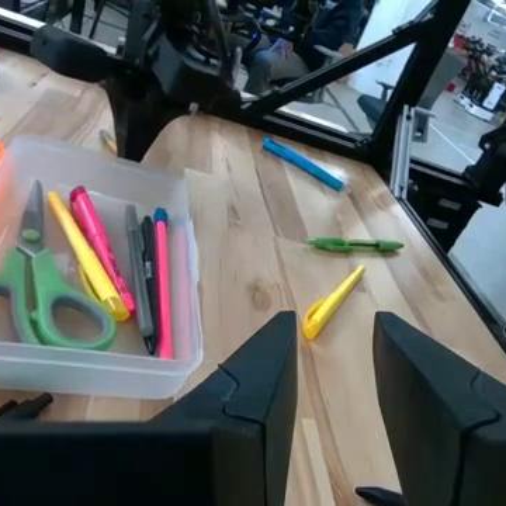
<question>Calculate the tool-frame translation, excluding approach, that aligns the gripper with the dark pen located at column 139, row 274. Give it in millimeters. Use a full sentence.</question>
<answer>It's 120 mm left and 62 mm down in the gripper's frame.</answer>
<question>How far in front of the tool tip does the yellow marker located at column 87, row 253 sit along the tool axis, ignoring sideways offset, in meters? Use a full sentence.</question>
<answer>For the fingertips to be even with the yellow marker located at column 87, row 253, the arm must advance 0.190 m.</answer>
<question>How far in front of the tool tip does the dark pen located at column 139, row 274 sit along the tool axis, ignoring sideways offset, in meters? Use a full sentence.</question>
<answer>Depth-wise, along the approach, the dark pen located at column 139, row 274 lies in front of the fingers by 0.192 m.</answer>
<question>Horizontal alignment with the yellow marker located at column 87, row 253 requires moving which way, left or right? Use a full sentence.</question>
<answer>For alignment with the yellow marker located at column 87, row 253, the direction of travel is left.</answer>
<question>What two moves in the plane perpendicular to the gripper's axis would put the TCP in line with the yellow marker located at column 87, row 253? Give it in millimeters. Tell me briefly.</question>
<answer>Go 153 mm left and 46 mm down.</answer>
